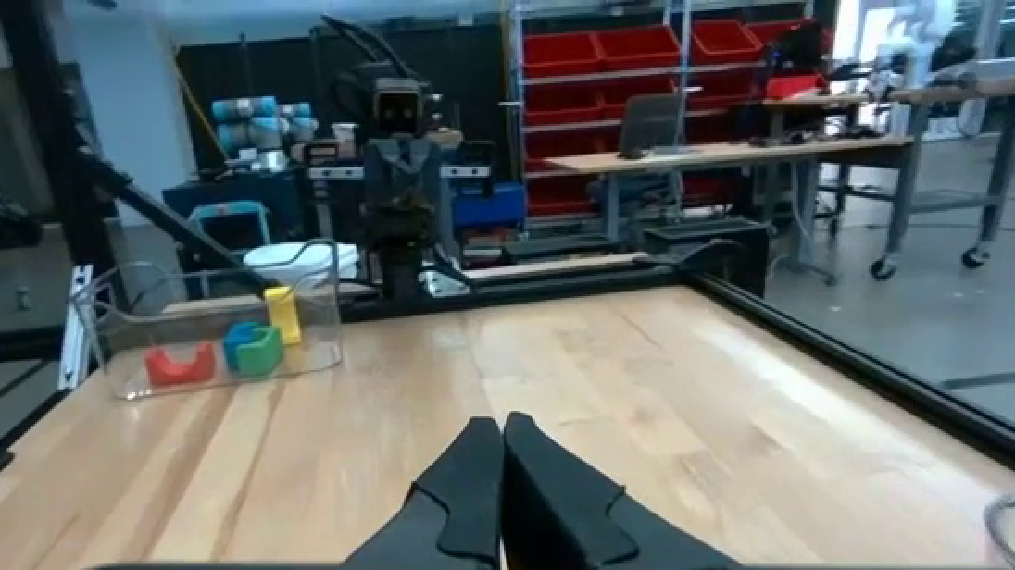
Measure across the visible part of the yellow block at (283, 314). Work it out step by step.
True size ≈ 6.0 cm
Endpoints: (276, 287), (292, 344)
Apparent size = √((292 - 276)² + (344 - 287)²) = 59 px
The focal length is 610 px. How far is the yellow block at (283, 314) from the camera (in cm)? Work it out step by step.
Distance from the camera = focal length × true size / apparent size = 610 × 6.0 / 59 = 62.0 cm
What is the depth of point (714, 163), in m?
2.978
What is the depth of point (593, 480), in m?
0.079
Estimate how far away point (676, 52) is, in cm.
366.5
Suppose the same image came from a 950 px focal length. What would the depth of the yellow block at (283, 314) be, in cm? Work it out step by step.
Distance from the camera = focal length × true size / apparent size = 950 × 6.0 / 59 = 96.6 cm
